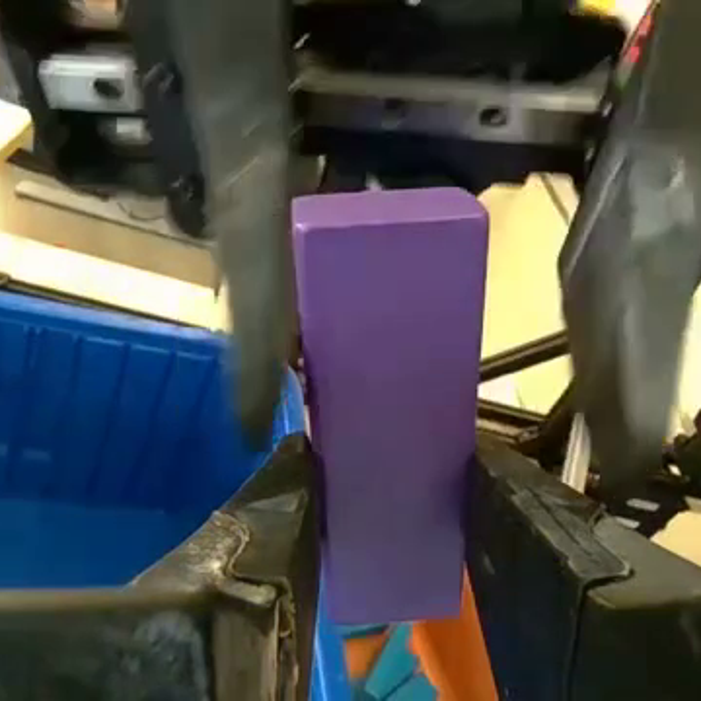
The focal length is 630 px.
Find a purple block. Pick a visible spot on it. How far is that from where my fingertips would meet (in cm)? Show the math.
Where the fingertips would meet: at (398, 466), depth ≈ 11.0 cm
Purple block: at (390, 390), depth ≈ 9.4 cm
Forward = object depth − fingertip depth = 9.4 − 11.0 = -1.6 cm
Right of the fingertips ≈ -0.3 cm
Down from the fingertips ≈ -1.4 cm
Total distance = √(forward² + right² + down²) = √((-1.6)² + (-0.3)² + (-1.4)²) = 2.1 cm
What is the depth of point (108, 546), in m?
0.521
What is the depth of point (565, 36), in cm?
12.1
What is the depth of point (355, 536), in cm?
10.5
